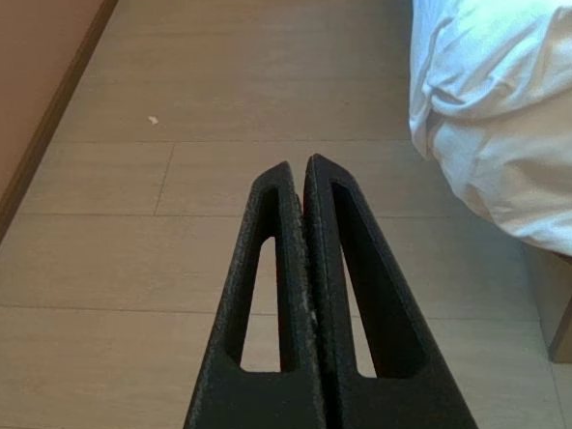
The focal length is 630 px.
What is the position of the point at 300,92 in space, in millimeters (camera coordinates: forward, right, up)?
(1318, 29, 255)

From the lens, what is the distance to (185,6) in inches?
63.19

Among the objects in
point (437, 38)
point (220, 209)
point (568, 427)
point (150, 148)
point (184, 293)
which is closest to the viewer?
point (437, 38)

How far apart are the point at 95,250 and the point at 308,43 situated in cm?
71.1

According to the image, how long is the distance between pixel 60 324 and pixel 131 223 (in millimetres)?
219

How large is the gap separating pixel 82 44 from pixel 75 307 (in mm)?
698

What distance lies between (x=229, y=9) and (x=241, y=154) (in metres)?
0.564

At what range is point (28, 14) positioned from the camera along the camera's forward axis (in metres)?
1.161

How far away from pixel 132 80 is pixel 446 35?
985 millimetres

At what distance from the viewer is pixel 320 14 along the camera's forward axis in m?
1.534

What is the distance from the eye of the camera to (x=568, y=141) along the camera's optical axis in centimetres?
52.4

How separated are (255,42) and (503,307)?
2.814 feet

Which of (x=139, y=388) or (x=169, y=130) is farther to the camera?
(x=169, y=130)

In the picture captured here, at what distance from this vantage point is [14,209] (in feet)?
3.609

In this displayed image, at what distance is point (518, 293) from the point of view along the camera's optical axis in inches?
36.64

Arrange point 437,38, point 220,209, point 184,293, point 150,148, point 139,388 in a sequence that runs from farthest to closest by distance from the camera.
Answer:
point 150,148 > point 220,209 > point 184,293 > point 139,388 > point 437,38

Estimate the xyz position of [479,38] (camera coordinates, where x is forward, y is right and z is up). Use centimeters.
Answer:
(50.1, 15.0, 13.8)

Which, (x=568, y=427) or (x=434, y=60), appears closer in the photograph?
(x=434, y=60)

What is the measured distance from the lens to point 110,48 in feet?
4.844

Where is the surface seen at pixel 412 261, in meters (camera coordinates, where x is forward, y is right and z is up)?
(0.988, 0.192, -0.071)

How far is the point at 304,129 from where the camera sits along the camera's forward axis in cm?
123.6

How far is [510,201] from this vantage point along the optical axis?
0.582 metres

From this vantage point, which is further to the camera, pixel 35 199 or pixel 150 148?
pixel 150 148
